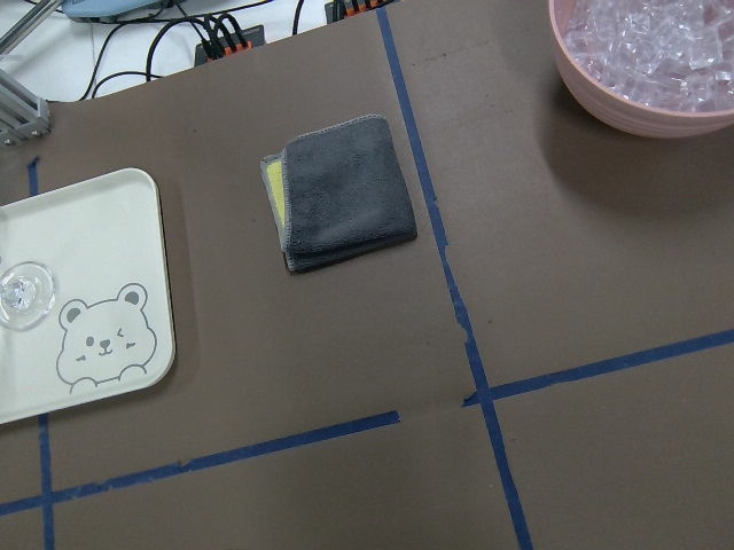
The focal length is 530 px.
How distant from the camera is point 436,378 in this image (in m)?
0.439

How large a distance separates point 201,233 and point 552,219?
326 millimetres

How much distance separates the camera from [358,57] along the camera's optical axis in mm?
538

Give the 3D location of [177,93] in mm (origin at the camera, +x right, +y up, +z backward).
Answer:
(-204, 192, -566)

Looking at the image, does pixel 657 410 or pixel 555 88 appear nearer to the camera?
pixel 657 410

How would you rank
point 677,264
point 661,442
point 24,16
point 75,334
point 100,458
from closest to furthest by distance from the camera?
point 661,442 < point 677,264 < point 100,458 < point 75,334 < point 24,16

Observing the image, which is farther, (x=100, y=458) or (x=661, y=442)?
(x=100, y=458)

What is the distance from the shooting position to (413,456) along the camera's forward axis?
42.6cm

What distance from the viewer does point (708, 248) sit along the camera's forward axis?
430 millimetres

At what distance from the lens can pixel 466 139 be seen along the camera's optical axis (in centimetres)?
49.3

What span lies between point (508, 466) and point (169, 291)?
337 millimetres

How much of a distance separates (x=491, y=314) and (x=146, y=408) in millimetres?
317

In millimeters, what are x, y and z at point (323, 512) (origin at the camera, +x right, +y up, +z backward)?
(-36, -193, -426)

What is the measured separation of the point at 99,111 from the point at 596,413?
0.574 meters

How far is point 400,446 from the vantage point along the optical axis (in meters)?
0.430

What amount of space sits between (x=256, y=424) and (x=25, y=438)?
0.737ft

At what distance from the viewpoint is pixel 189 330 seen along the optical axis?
0.489 metres

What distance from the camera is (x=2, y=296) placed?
1.739 feet

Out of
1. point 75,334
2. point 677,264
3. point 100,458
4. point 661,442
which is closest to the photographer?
point 661,442

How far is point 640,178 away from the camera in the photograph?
17.90 inches

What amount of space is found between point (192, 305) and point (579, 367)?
34.4cm

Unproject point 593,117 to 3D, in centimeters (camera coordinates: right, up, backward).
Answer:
(20.2, 14.0, -47.7)

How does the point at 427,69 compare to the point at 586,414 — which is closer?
the point at 586,414
